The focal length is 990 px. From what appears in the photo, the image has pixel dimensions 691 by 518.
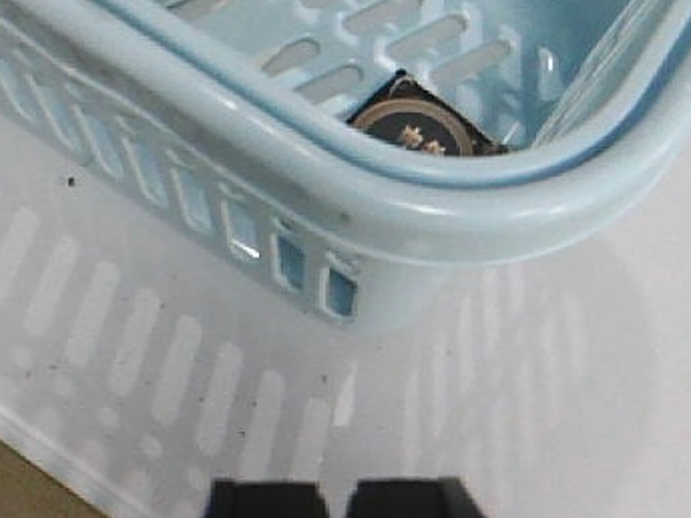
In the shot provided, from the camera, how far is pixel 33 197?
0.39 meters

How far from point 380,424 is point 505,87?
0.497 feet

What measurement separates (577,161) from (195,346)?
20.6 centimetres

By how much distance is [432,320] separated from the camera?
0.38m

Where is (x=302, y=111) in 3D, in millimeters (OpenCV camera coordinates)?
(-9, -29, 196)

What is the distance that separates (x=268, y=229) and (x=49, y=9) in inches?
4.60

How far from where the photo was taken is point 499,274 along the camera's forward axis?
1.286ft

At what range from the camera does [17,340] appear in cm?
36.4

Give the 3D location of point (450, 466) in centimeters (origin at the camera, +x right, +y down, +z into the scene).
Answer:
(3.9, 7.7, 36.3)

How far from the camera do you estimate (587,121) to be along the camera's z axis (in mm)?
203

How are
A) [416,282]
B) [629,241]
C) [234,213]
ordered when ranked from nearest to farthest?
1. [416,282]
2. [234,213]
3. [629,241]

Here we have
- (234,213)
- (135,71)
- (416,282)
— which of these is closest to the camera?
(135,71)

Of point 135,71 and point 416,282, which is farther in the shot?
point 416,282

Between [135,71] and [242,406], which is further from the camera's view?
[242,406]

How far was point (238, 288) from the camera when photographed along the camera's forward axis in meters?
0.38

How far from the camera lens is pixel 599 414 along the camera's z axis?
1.231 feet

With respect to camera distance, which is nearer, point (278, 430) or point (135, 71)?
point (135, 71)

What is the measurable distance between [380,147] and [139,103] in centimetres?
5.3

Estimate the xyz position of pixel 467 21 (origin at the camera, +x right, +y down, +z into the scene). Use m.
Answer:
(0.052, -0.101, 0.426)

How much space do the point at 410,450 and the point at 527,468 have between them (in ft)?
0.14

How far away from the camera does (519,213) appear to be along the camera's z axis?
0.631 feet

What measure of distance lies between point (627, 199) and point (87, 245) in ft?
0.77

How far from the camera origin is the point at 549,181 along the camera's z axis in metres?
0.20
